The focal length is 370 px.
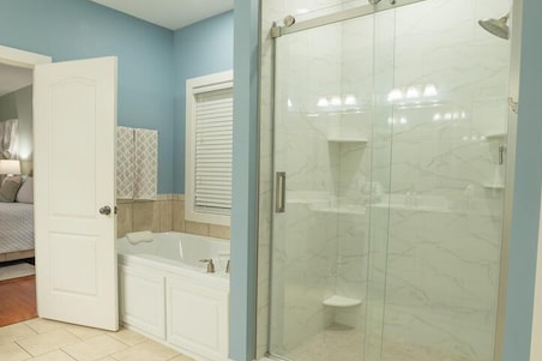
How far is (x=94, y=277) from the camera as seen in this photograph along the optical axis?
9.02 feet

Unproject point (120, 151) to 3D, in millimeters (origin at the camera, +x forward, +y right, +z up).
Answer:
(3393, -1416, 266)

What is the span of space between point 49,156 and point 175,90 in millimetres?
1523

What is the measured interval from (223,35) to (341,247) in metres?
2.23

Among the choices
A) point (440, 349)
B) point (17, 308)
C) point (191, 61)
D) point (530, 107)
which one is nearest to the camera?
point (530, 107)

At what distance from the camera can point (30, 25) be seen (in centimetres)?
285

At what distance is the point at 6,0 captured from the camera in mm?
2716

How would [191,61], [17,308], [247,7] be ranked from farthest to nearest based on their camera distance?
[191,61], [17,308], [247,7]

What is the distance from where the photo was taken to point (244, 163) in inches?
82.5

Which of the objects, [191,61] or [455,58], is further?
[191,61]

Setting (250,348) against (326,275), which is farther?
(326,275)

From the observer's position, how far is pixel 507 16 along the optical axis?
5.92ft

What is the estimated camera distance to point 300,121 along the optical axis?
8.15ft

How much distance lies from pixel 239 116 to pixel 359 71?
1053mm

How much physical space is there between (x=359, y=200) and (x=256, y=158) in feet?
2.89

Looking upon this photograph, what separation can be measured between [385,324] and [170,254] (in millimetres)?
2058

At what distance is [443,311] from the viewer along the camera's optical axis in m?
2.51

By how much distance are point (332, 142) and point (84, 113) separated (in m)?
1.89

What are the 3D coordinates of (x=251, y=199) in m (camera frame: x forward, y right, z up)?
(2.10, -0.12, -0.11)

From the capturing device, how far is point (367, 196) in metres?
2.51

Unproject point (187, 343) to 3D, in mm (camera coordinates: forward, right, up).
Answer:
(2401, -560, -1093)

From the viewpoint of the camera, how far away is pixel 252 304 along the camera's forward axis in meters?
2.11

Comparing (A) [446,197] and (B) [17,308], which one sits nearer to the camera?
(A) [446,197]
